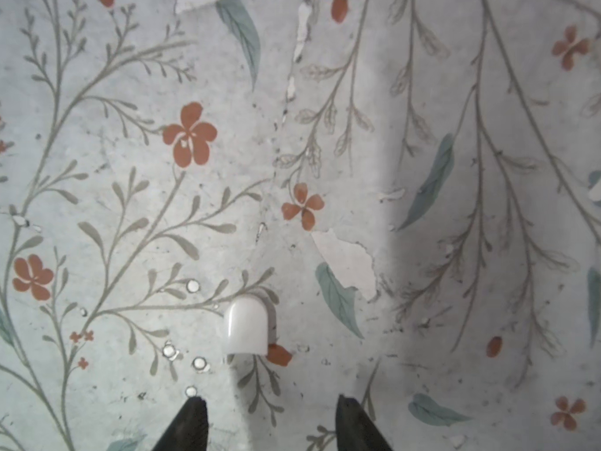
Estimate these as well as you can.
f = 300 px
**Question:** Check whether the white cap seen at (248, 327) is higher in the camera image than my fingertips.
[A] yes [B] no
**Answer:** A

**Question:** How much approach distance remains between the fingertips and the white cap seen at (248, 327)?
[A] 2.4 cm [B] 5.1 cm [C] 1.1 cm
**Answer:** A

